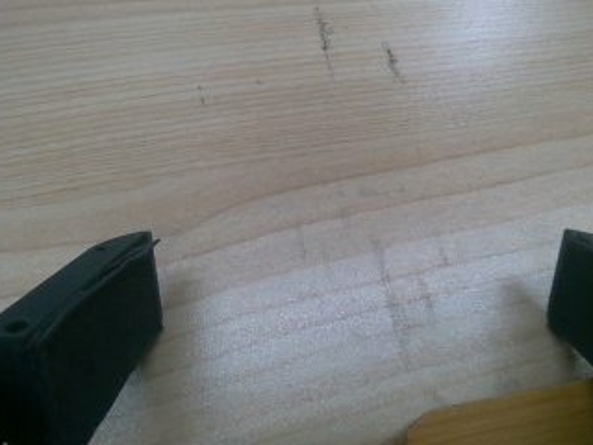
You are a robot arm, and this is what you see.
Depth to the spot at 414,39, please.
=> The distance from the camera to the spot at 414,39 is 14.1 centimeters.
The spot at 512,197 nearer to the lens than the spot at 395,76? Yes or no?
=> yes
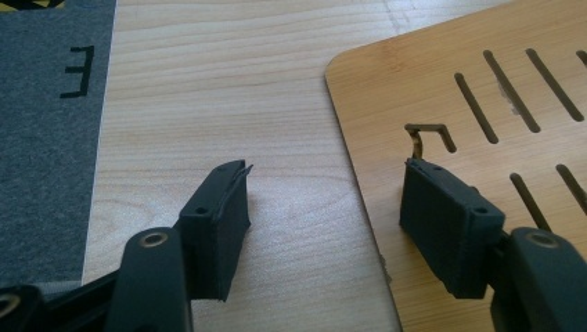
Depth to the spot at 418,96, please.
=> The distance from the camera to the spot at 418,96 is 12.7 centimeters.
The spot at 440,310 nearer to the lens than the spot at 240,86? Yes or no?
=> yes
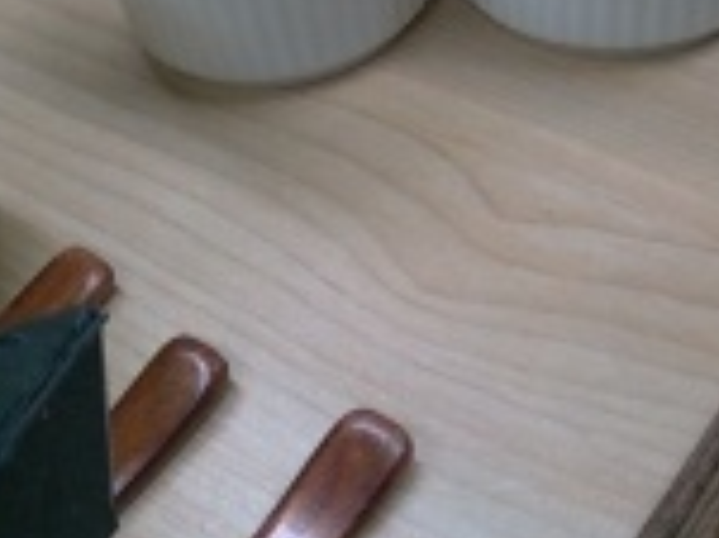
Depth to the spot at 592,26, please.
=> The distance from the camera to the spot at 592,26 is 24.0 centimeters.
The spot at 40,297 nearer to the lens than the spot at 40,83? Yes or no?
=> yes
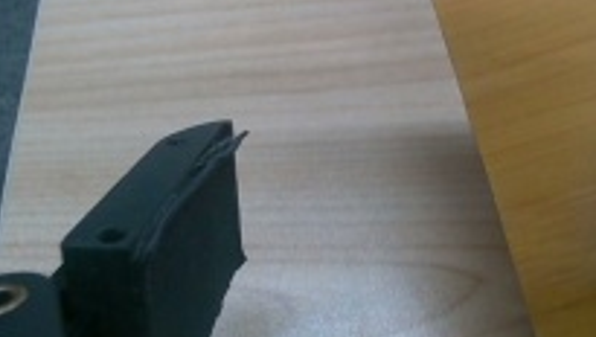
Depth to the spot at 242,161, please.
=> The distance from the camera to the spot at 242,161 is 15.2 centimeters.
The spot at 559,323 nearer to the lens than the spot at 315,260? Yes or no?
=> yes
